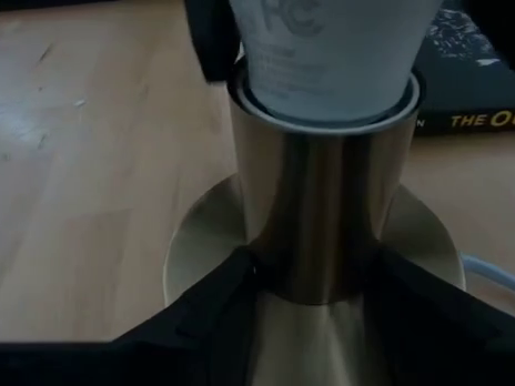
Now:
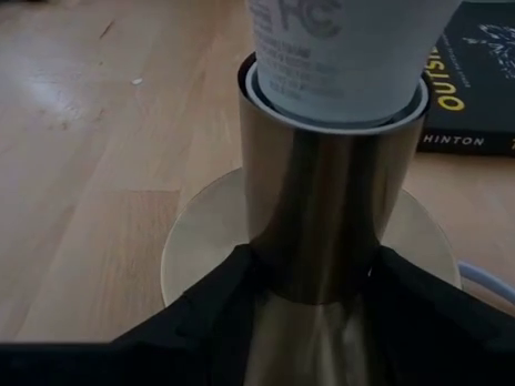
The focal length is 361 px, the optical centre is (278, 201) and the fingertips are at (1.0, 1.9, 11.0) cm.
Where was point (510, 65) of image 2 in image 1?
[445, 45]
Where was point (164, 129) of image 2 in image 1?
[111, 148]
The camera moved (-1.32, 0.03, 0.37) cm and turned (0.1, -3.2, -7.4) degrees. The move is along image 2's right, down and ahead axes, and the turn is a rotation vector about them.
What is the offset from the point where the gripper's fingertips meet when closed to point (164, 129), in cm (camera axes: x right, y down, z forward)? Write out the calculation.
Same point in image 1: (111, 148)
Lens distortion: small, but the shift is too small to rely on once the turn is undone
Depth by eye ~ 19.6 cm
Right of the camera = (x - centre x) * depth / focal length = (164 - 278) * 19.6 / 361 = -6.2 cm
Down from the camera = (y - centre y) * depth / focal length = (129 - 201) * 19.6 / 361 = -3.9 cm
Offset = (right, down, depth) - fingertips = (-6.2, -3.9, 19.6) - (1.0, 1.9, 11.0) = (-7.2, -5.8, 8.6) cm
If I closed now, would that point be between the fingertips? no
